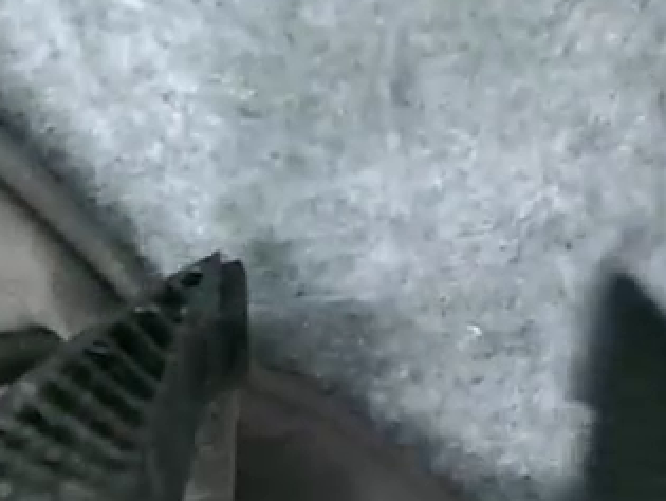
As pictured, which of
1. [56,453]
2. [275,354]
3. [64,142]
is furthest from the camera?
[275,354]

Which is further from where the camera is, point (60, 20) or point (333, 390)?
point (333, 390)

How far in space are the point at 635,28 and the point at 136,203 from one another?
0.065 meters

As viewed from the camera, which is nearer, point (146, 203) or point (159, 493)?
point (159, 493)

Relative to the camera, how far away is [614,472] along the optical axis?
9.5cm

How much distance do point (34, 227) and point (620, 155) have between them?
7.4 cm

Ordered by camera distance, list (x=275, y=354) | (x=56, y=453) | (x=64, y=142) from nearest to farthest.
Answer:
(x=56, y=453)
(x=64, y=142)
(x=275, y=354)

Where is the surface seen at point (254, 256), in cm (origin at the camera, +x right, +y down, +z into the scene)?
(-1.1, 0.1, 12.9)

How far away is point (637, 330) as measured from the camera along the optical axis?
0.385 ft

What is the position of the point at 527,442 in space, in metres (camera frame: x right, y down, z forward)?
(0.030, 0.029, 0.152)

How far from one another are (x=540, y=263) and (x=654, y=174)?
0.74 inches

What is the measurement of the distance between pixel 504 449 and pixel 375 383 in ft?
0.081

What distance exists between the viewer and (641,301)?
12.4cm

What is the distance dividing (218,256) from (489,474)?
0.059 metres

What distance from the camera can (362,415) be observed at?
147 mm

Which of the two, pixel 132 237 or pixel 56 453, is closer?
pixel 56 453

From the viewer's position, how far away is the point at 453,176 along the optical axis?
0.401ft

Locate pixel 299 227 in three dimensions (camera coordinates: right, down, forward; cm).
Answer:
(-0.4, -0.3, 12.6)

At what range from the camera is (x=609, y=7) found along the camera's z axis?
0.109 metres

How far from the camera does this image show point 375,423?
0.148 meters

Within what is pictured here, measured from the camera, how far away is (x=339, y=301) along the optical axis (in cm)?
13.4

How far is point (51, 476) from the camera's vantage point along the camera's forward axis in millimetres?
92
